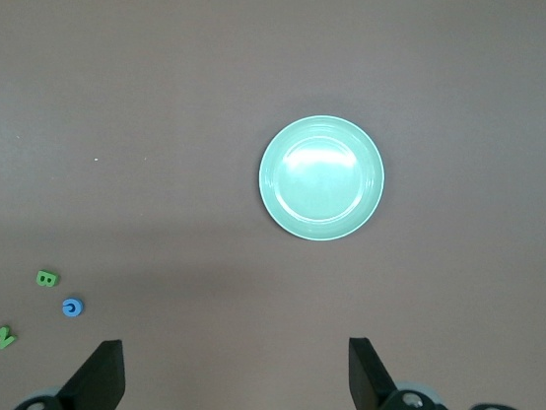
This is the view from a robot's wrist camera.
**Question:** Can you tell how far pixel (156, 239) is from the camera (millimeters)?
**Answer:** Maybe 632 mm.

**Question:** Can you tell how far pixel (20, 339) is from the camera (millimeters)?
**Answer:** Maybe 639 mm.

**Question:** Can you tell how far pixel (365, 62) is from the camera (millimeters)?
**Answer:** Maybe 617 mm.

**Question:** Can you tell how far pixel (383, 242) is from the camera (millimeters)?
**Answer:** Maybe 641 mm.

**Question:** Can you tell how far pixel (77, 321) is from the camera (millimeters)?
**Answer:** Maybe 639 mm.

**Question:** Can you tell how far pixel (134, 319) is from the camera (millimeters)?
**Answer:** Maybe 641 mm.

